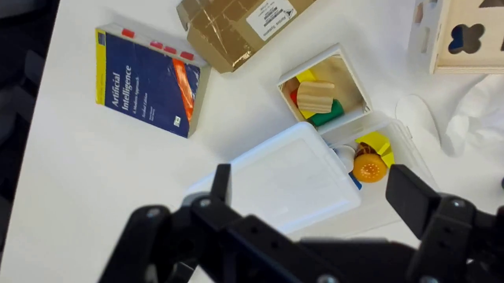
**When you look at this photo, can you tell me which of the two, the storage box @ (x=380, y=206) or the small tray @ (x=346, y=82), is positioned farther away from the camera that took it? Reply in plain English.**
Of the pair the storage box @ (x=380, y=206) and the small tray @ (x=346, y=82), the one farther out is the storage box.

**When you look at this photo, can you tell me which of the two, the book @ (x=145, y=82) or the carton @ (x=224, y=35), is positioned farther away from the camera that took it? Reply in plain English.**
Of the pair the book @ (x=145, y=82) and the carton @ (x=224, y=35), the one farther out is the book.

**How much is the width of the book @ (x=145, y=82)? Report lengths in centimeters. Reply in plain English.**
The physical width of the book @ (x=145, y=82) comes out to 24.6 cm.

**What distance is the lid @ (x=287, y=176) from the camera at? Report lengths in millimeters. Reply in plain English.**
Measured from the camera, the lid @ (x=287, y=176) is 554 mm away.

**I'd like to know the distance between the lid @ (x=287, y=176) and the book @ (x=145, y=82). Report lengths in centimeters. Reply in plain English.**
From the lid @ (x=287, y=176) to the book @ (x=145, y=82) it is 36.7 cm.

